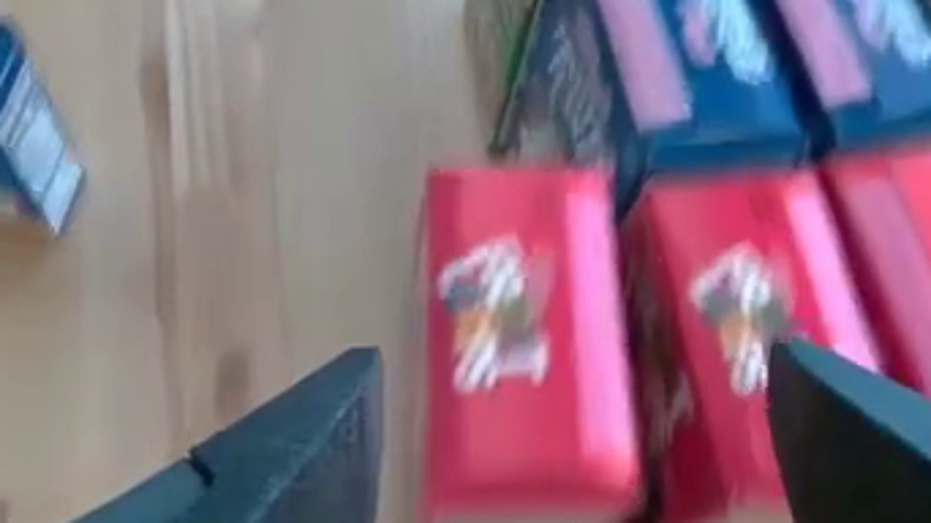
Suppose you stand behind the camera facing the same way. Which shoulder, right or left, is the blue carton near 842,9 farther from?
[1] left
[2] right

1

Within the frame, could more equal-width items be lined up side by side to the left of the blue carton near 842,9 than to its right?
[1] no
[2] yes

2

